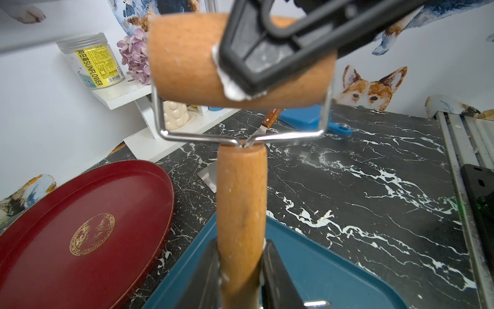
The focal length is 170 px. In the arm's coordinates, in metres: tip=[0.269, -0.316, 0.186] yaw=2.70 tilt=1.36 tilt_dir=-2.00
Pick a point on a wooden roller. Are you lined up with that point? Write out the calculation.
Wooden roller: pixel (241, 200)
Where the gripper would land, going straight down: (242, 248)
Offset right in the image ~ 0.004 m
Offset up in the image ~ -0.001 m
Image right, in the arm's axes = (cos(yaw), sin(yaw)) = (cos(2.70), sin(2.70)) = (-0.904, 0.427)
Image up, in the arm's axes = (-sin(yaw), cos(yaw)) = (-0.427, -0.904)
Move = offset right * image right + offset up * image up = 0.004 * (-0.904, 0.427) + (-0.001) * (-0.427, -0.904) = (-0.003, 0.003) m
Target = tip + move = (0.269, -0.316) + (-0.003, 0.003) = (0.266, -0.313) m
Length of the move = sqrt((-0.003)**2 + 0.003**2) = 0.004 m
Lined up (within 0.02 m)? 0.004 < 0.02, so yes
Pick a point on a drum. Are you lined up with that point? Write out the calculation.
Drum: pixel (187, 61)
Where the gripper would land, going straight down: (242, 248)
Offset right in the image ~ -0.011 m
Offset up in the image ~ 0.020 m
Image right, in the arm's axes = (cos(yaw), sin(yaw)) = (cos(2.70), sin(2.70)) = (-0.904, 0.427)
Image up, in the arm's axes = (-sin(yaw), cos(yaw)) = (-0.427, -0.904)
Move = offset right * image right + offset up * image up = -0.011 * (-0.904, 0.427) + 0.020 * (-0.427, -0.904) = (0.001, -0.023) m
Target = tip + move = (0.269, -0.316) + (0.001, -0.023) = (0.270, -0.339) m
Length of the move = sqrt(0.001**2 + (-0.023)**2) = 0.023 m
Lined up (within 0.02 m)? 0.023 >= 0.02, so no
